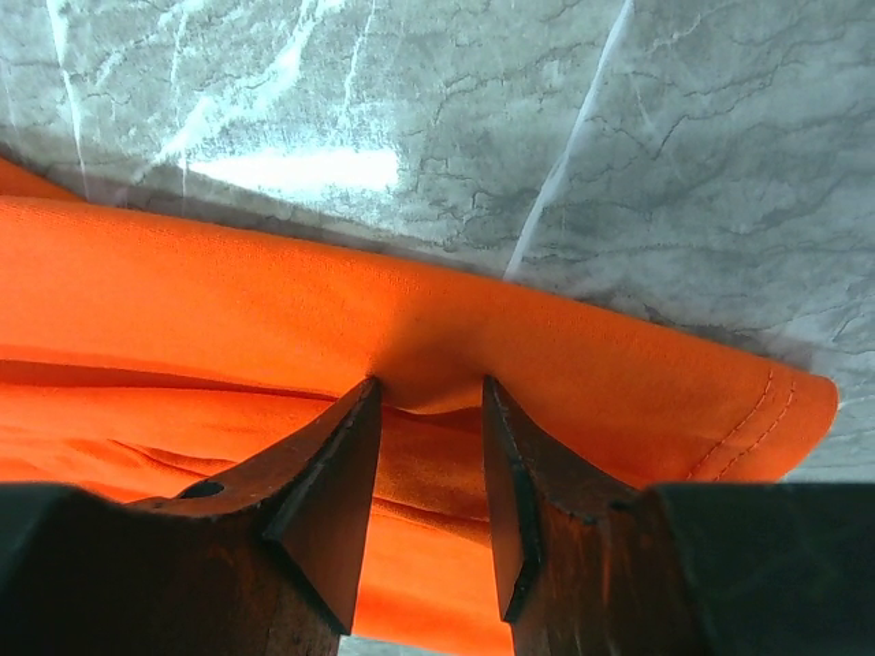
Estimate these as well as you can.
> Distance of the orange cloth at column 168, row 345 from the gripper fingertips in millimetres? Answer in a sentence.
The Euclidean distance from the gripper fingertips to the orange cloth at column 168, row 345 is 72 mm.
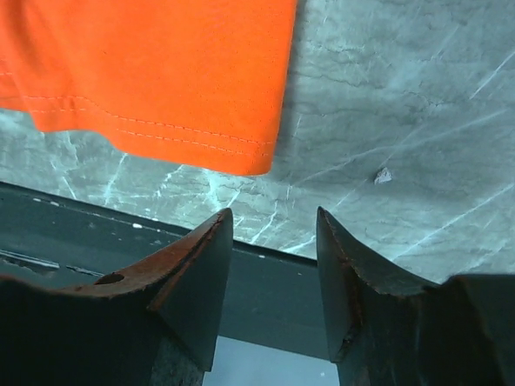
> Distance of the orange cloth at column 165, row 62 from the gripper fingertips in millimetres? Answer in a sentence.
The Euclidean distance from the gripper fingertips to the orange cloth at column 165, row 62 is 76 mm.
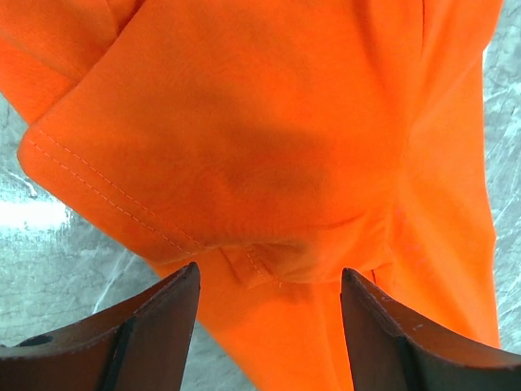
> Distance of the orange cloth at column 273, row 143 from the gripper fingertips in millimetres? Answer in a sentence.
The Euclidean distance from the gripper fingertips to the orange cloth at column 273, row 143 is 61 mm.
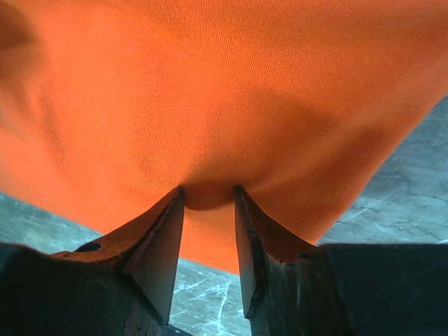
> Distance of the orange cloth at column 123, row 93 from the gripper fingertips in millimetres? Answer in a sentence.
The Euclidean distance from the gripper fingertips to the orange cloth at column 123, row 93 is 64 mm.
